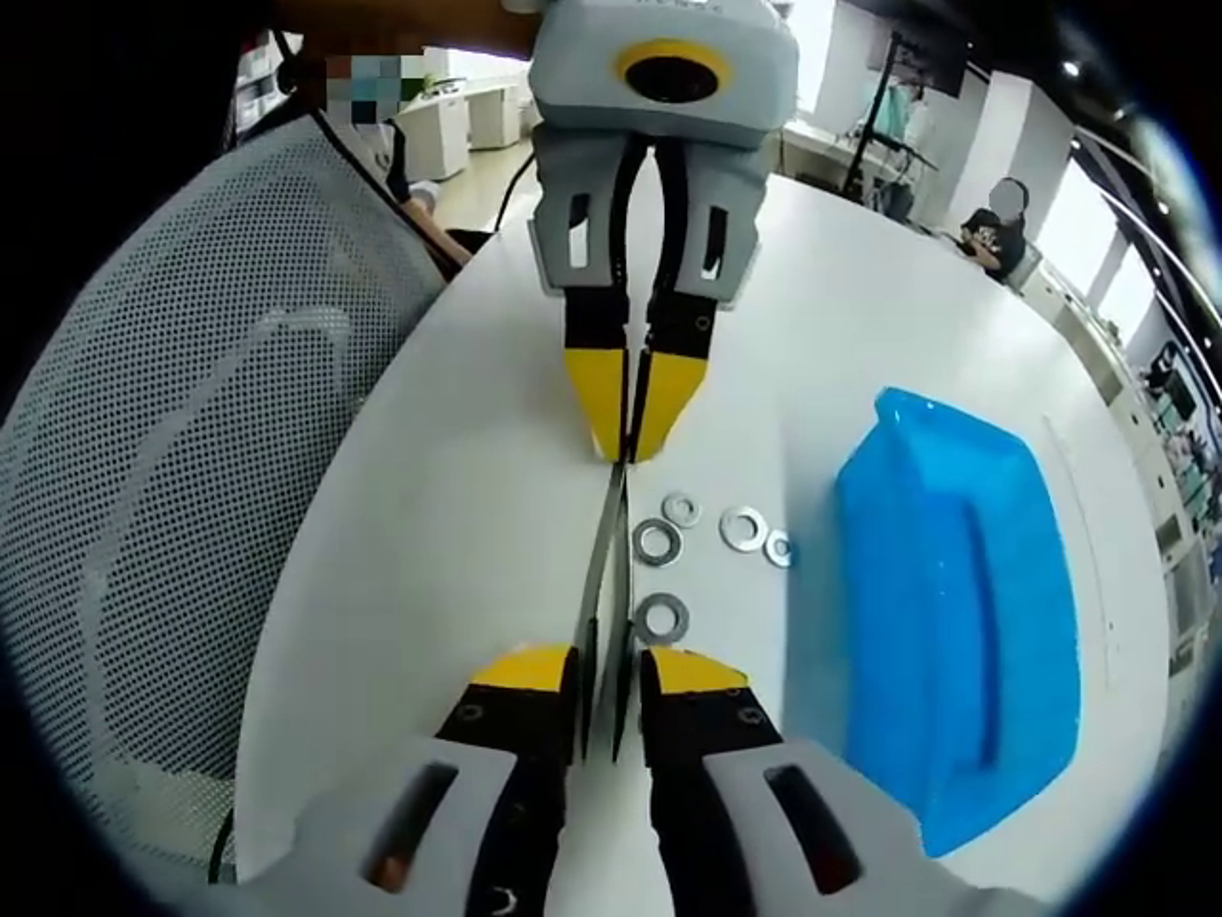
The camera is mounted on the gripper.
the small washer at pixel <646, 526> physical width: 1.9 centimetres
